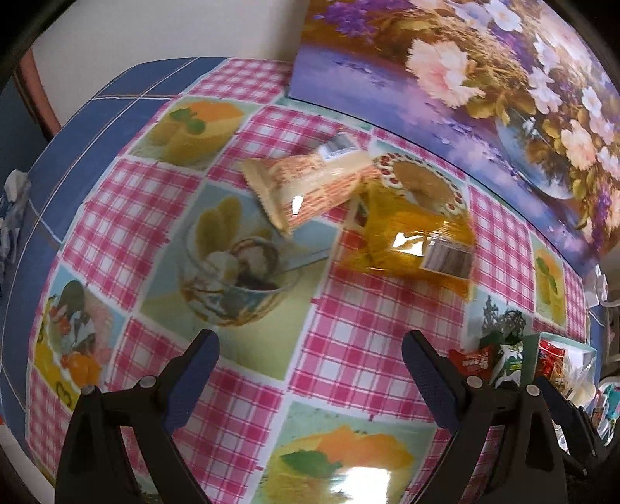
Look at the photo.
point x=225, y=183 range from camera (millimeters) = 178
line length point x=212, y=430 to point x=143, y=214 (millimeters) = 173
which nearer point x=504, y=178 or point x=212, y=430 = point x=212, y=430
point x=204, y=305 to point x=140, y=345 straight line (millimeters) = 59
